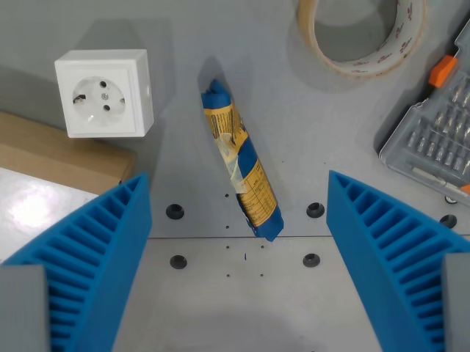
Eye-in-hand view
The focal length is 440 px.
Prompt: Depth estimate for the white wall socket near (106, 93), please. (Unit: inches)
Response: 14.1 in

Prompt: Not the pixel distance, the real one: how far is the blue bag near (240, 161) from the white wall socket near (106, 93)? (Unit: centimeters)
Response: 12.3 cm

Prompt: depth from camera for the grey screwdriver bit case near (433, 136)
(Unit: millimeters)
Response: 391 mm

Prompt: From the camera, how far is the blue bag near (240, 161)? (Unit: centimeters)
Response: 38.2 cm

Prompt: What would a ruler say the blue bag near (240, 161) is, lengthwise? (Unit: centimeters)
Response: 15.1 cm

